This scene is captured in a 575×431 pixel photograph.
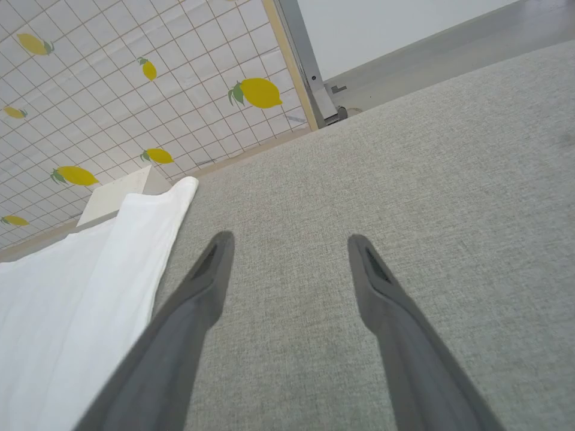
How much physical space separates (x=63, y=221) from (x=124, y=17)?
0.73m

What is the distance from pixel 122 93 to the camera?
67.4cm

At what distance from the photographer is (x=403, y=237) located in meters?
0.16

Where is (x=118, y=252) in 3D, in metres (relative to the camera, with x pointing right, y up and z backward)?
(-0.143, -0.031, -0.245)

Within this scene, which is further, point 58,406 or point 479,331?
point 58,406

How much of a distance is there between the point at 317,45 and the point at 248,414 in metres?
0.87

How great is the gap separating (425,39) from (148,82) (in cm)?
74.5

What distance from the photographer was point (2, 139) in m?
0.72

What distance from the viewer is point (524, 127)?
0.18 metres

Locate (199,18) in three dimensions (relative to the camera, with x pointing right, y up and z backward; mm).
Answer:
(-177, 397, -578)

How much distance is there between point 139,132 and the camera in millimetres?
751

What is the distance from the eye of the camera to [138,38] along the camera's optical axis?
59.2cm

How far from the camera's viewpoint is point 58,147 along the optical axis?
760mm

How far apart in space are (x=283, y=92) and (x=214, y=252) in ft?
2.24

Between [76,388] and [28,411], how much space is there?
0.137 ft

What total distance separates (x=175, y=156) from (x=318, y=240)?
0.74 metres

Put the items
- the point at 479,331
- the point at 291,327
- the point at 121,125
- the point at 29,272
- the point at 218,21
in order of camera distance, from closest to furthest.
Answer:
the point at 479,331, the point at 291,327, the point at 29,272, the point at 218,21, the point at 121,125

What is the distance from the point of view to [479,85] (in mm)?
230

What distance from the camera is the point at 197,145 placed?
79.6 cm

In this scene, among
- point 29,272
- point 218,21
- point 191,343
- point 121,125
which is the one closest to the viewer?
point 191,343

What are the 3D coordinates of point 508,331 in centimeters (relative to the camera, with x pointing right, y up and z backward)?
(8.9, -4.7, -11.9)

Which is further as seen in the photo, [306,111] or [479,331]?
[306,111]

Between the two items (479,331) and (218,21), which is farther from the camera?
(218,21)
